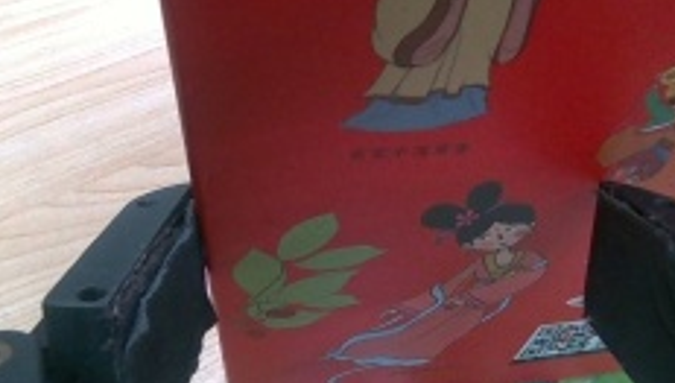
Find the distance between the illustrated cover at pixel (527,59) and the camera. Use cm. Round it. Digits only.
8

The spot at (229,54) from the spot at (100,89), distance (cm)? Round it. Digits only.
21

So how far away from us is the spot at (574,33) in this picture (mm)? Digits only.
77

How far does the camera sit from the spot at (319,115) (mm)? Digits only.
80

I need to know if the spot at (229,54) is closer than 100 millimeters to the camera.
Yep

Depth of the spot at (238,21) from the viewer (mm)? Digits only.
69

